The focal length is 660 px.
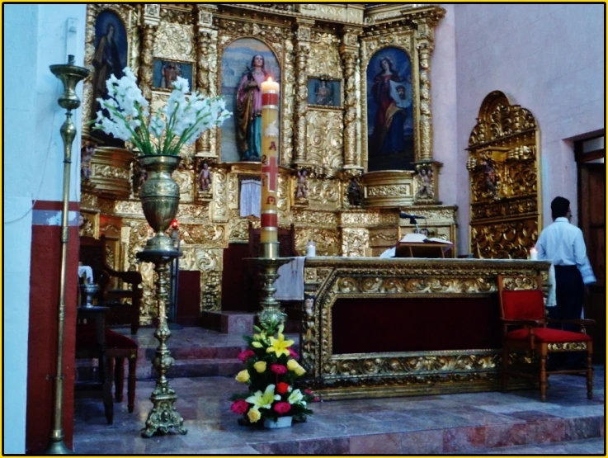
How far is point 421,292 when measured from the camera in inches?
200

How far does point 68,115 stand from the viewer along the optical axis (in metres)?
3.20

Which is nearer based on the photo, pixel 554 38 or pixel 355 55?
pixel 554 38

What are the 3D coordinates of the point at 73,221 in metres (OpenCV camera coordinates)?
(-1.14, -0.04, 3.24)

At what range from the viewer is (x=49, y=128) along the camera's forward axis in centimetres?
323

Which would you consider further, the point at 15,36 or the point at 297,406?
the point at 297,406

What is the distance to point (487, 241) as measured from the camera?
9.04m

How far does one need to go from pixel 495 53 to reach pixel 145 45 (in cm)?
497

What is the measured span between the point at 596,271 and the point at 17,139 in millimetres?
6080

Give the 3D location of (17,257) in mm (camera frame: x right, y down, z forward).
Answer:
(-1351, 136, 3092)

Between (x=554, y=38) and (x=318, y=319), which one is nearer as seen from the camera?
(x=318, y=319)

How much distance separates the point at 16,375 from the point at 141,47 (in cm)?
744

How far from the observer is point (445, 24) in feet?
33.8

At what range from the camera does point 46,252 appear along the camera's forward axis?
10.5ft

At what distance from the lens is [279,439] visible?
3510mm

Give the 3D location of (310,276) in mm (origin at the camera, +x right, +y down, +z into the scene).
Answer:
(48, 348, 4758)

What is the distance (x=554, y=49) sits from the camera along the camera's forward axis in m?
7.73

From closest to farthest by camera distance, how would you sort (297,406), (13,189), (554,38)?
(13,189)
(297,406)
(554,38)

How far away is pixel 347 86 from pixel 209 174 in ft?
9.16

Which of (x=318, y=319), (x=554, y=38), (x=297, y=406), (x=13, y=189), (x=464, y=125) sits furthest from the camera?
(x=464, y=125)

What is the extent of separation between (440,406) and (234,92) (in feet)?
22.7

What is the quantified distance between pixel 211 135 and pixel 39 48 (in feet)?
22.0

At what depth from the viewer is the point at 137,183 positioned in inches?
372
